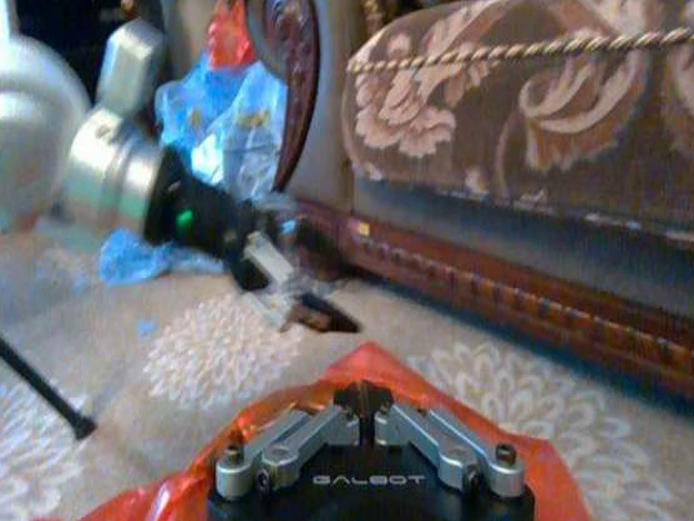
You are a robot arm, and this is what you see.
<question>Is the point at 648,490 nearer the camera than the point at 672,212, or is it the reverse? Return JSON.</question>
<answer>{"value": "point at 672,212"}</answer>
<question>The point at 130,264 is how far from the camera in cm? Return JSON.</question>
<answer>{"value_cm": 107.9}</answer>
<question>Depth reading at the point at 365,72 in cm? Return JSON.</question>
<answer>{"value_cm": 70.1}</answer>
<question>please estimate depth for the point at 414,45
Report lengths in cm. Return JSON.</question>
<answer>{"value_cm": 65.1}</answer>
<question>Tell me if the point at 665,163 is nearer to the camera than 100 cm. Return JSON.</question>
<answer>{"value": true}</answer>
<question>What's the z-distance of the point at 513,219 from the camera in cm? Return JSON.</question>
<answer>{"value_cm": 67.8}</answer>
